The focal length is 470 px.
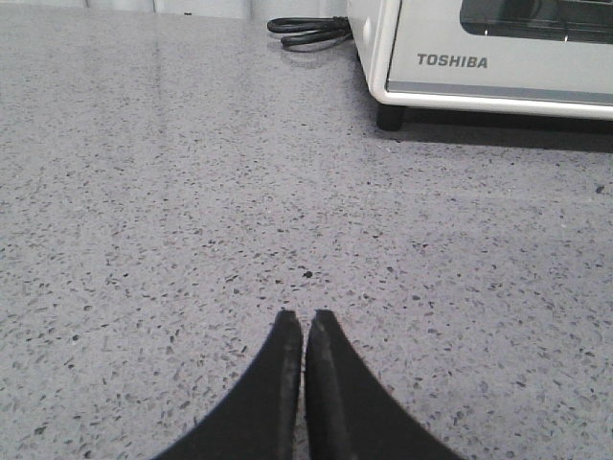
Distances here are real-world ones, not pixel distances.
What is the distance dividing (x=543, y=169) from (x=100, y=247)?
9.59 inches

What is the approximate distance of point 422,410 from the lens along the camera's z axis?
0.150m

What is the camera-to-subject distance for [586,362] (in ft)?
0.544

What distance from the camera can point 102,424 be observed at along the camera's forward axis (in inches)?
5.58

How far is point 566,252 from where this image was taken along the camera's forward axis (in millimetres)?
215

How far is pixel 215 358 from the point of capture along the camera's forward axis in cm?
16.2

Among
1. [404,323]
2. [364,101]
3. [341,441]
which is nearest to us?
[341,441]

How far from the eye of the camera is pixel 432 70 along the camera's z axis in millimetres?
278

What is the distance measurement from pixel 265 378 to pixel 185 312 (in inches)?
4.13

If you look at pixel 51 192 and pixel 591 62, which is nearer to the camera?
pixel 51 192

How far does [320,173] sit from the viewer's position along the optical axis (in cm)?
26.6

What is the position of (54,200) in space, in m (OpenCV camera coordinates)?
(-0.124, -0.005, 0.233)

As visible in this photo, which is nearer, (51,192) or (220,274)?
(220,274)

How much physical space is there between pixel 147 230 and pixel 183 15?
15.89 inches

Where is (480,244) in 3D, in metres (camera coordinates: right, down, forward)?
(0.080, 0.016, 0.218)

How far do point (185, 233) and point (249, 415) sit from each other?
156mm

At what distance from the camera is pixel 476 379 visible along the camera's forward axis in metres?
0.160
